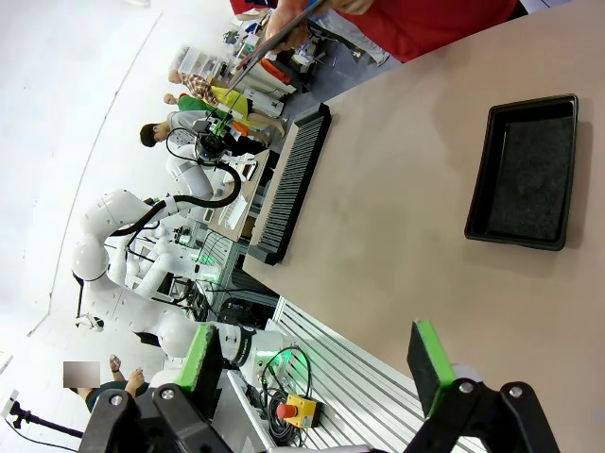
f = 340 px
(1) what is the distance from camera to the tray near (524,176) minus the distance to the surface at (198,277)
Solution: -1.76 metres.
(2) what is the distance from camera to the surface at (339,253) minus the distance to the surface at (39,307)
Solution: -3.35 metres.
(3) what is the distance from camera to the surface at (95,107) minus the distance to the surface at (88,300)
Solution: 3.27 metres.
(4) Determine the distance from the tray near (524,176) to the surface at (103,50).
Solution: 5.49 metres.
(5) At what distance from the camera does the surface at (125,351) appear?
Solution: 4.38 metres.
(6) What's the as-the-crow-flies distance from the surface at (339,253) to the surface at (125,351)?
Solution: 4.90 metres.
